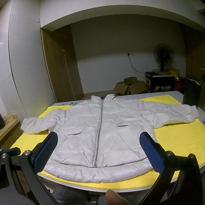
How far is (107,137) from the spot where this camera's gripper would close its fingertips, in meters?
0.284

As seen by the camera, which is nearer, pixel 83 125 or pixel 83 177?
pixel 83 177

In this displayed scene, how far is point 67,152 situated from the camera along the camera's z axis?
0.347 m

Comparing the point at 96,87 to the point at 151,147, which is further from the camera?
the point at 96,87

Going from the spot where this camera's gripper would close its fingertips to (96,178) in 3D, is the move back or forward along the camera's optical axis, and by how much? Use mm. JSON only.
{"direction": "forward", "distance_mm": 104}

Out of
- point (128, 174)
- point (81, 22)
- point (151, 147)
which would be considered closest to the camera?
point (151, 147)

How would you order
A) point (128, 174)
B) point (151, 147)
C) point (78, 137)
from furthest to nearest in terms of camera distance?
point (78, 137) > point (128, 174) > point (151, 147)

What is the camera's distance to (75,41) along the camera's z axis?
5.741ft

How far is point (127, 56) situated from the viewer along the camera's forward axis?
185.1 centimetres

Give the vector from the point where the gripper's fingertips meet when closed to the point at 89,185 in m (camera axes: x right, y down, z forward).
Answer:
(-0.037, 0.222, 0.091)

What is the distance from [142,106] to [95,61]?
1.671 m

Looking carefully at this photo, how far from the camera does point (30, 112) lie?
696 millimetres

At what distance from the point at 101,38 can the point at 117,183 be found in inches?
86.47

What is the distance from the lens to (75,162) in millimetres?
294

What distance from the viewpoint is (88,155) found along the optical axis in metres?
0.321

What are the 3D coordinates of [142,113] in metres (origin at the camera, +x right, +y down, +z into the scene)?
(0.226, 0.060, 0.516)

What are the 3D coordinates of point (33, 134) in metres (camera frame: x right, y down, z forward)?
(-0.456, 0.211, 0.497)

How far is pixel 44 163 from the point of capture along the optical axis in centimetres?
6.2

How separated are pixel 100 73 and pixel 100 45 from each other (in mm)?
612

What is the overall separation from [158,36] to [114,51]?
1.175 metres

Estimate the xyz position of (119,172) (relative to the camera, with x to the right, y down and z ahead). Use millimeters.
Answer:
(53, 215, 238)

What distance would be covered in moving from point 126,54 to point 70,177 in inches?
84.13

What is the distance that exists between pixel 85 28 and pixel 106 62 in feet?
3.049

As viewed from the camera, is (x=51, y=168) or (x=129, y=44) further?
(x=129, y=44)

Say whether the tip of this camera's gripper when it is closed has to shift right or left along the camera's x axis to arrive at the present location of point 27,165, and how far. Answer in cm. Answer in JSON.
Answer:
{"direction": "left", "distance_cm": 5.3}

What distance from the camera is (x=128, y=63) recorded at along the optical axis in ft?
6.298

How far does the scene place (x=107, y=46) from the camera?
178.7cm
